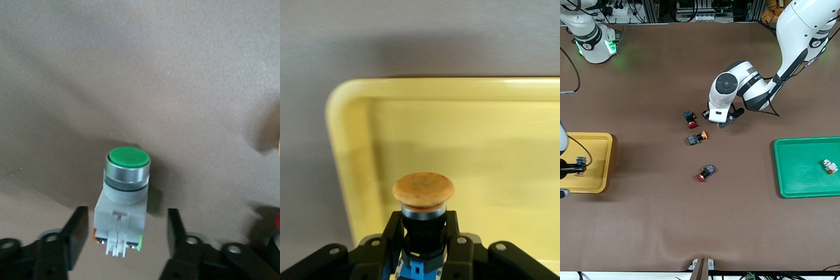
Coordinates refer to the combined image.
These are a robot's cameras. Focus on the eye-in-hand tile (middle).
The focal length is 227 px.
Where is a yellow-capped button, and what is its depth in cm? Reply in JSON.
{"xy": [423, 201], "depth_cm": 12.6}
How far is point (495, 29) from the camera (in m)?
0.177
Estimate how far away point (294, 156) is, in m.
0.251
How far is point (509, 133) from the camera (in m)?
0.211
